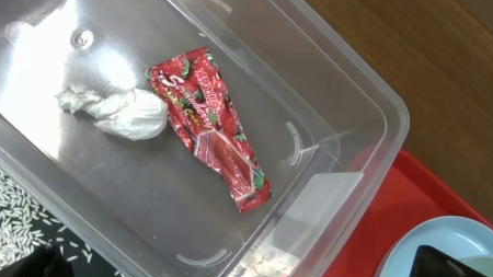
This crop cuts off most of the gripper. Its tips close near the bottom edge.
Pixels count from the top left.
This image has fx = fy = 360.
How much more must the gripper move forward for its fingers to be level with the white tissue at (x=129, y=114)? Approx. 6.2 in.
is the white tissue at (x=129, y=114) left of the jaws Yes.
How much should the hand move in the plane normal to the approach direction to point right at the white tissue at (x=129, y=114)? Left by 3.0 in / down by 0.8 in.
